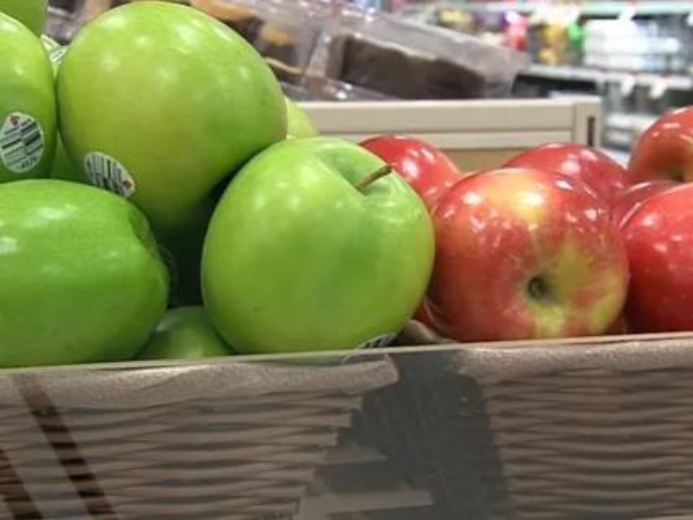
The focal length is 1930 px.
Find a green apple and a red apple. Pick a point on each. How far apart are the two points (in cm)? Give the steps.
Green apple: at (316, 251), depth ≈ 68.5 cm
Red apple: at (526, 259), depth ≈ 73.7 cm
Difference across the image ≈ 7.7 cm
Depth difference = 73.7 − 68.5 = 5.2 cm
Distance = √(difference across the image² + depth difference²) = √(7.7² + 5.2²) = 9.3 cm
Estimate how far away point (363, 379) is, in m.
0.661
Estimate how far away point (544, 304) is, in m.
0.738
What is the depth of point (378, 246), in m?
0.692
